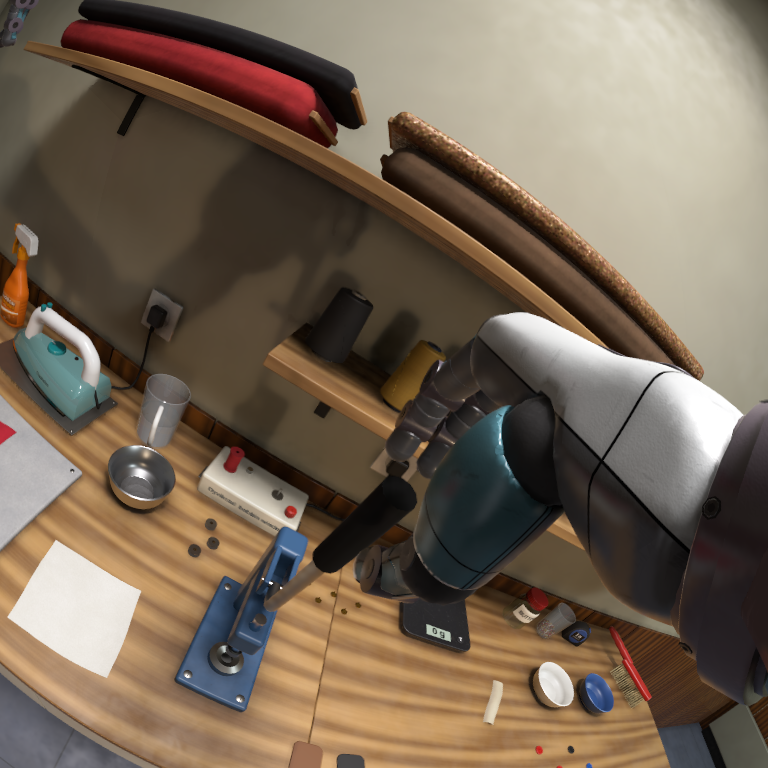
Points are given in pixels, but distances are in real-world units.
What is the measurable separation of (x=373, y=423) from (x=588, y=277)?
13.74 inches

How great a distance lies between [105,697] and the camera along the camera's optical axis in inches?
10.28

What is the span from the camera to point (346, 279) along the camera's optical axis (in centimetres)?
66.7

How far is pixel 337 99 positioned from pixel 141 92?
19.22 inches

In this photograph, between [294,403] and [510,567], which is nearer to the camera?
[294,403]

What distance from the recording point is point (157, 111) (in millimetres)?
554

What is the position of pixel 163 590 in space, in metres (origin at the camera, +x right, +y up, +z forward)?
(-0.321, -0.300, 0.443)

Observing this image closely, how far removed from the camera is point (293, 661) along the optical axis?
46.8 centimetres

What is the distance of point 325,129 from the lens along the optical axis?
0.440 metres

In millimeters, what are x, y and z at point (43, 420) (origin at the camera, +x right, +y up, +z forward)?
(-620, -66, 510)

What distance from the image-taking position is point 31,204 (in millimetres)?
614

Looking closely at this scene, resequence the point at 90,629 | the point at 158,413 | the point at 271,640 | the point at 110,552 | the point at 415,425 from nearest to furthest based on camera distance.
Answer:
the point at 415,425 → the point at 90,629 → the point at 110,552 → the point at 271,640 → the point at 158,413

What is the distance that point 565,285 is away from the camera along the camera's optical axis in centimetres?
42.5

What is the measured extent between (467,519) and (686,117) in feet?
3.078

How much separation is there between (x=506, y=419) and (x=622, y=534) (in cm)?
4.6

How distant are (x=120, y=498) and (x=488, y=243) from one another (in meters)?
0.642

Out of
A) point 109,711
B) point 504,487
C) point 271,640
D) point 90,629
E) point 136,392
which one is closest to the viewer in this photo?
point 504,487

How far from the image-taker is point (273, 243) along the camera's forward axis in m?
0.649

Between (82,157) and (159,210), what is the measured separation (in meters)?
0.294

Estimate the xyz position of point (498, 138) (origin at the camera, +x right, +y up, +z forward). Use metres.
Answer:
(0.201, 0.430, 0.563)

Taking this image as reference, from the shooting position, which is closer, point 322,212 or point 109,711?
point 109,711

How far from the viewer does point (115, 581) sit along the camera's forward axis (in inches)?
15.80

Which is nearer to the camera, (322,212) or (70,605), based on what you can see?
(70,605)
